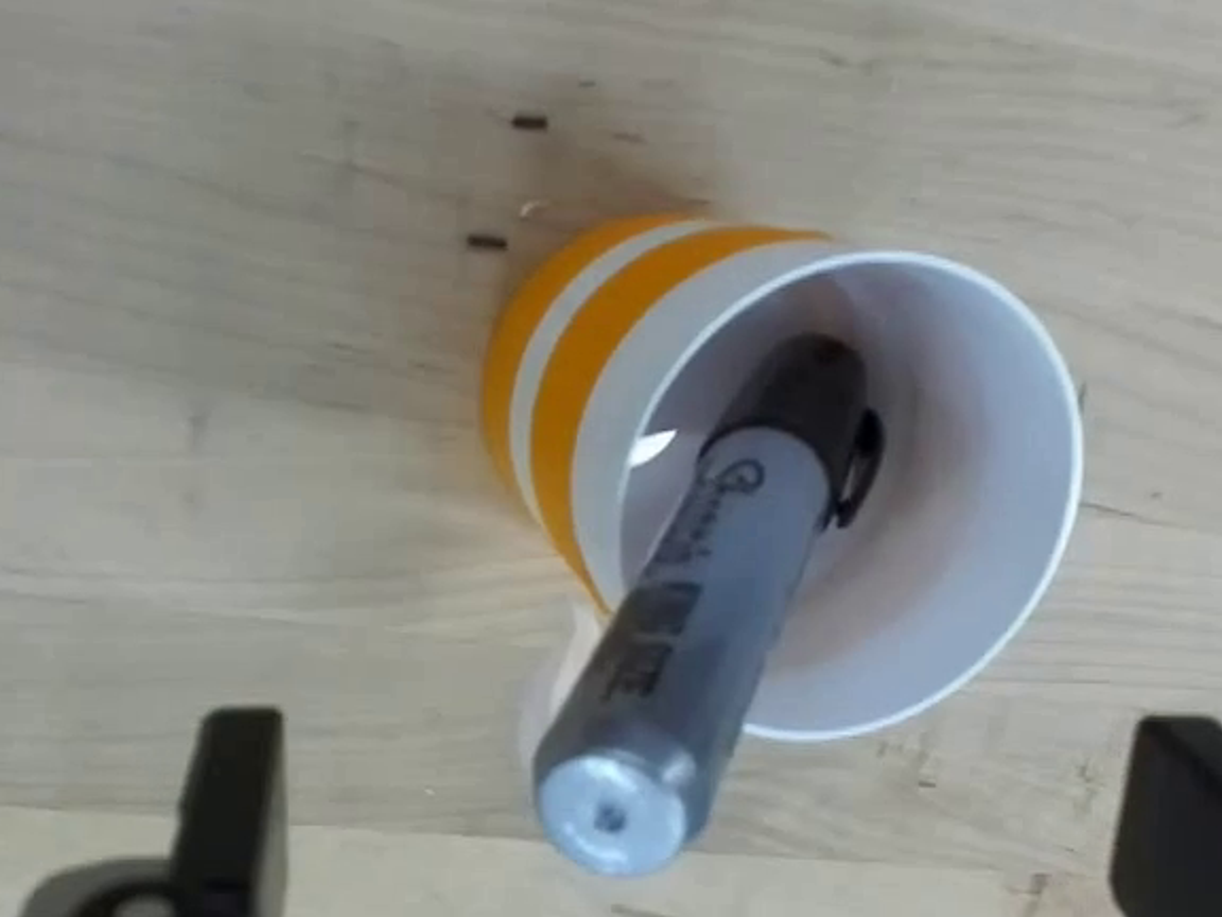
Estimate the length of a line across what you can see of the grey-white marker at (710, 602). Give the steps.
Actual size ≈ 1.9 cm
Edge pixels: (643, 571), (779, 635)
Size in pixels = √((779 − 643)² + (635 − 571)²) = 150 px
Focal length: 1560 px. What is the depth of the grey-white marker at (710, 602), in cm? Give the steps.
Distance = focal length × actual size ÷ size in pixels = 1560 × 1.9 ÷ 150 = 19.8 cm
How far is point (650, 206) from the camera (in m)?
0.28
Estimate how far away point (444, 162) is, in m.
0.27
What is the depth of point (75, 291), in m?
0.27
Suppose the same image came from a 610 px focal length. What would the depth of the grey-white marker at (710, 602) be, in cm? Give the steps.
Distance = focal length × actual size ÷ size in pixels = 610 × 1.9 ÷ 150 = 7.7 cm
